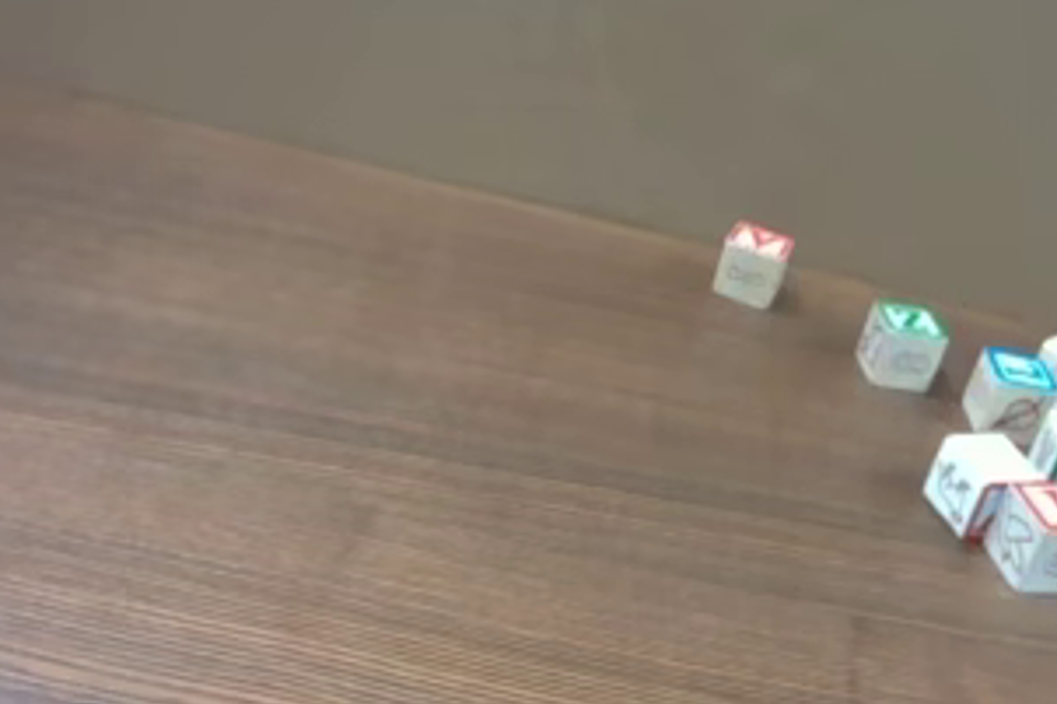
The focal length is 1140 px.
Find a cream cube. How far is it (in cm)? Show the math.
Location: (981, 464)
Endpoints: (939, 509), (1009, 446)
Span in the image = √((1009 − 939)² + (509 − 446)²) = 94 px
True span ≈ 3.7 cm
Distance from the camera = focal length × true span / span in the image = 1140 × 3.7 / 94 = 44.9 cm
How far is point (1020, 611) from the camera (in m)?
0.415
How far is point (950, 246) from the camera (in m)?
0.631
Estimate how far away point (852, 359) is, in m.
0.555
